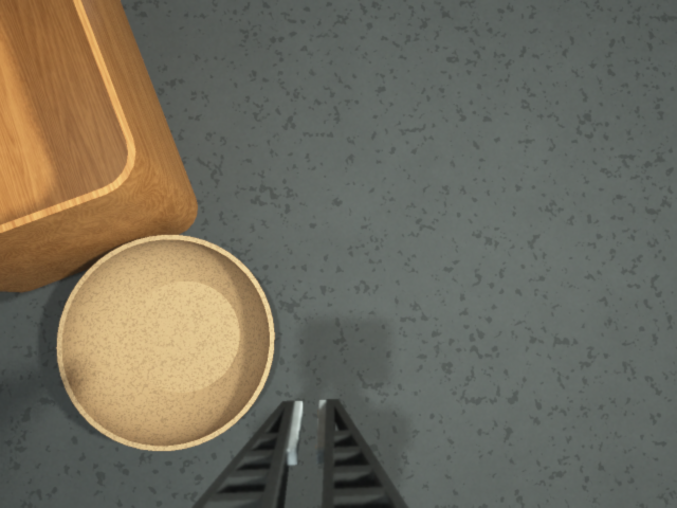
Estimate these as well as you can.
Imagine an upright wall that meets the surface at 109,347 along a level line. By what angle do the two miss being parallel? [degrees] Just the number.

43

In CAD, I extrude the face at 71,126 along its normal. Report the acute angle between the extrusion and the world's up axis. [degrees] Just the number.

0

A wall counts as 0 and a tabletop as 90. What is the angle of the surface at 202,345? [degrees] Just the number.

90

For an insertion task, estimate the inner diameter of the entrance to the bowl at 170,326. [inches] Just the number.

5.8

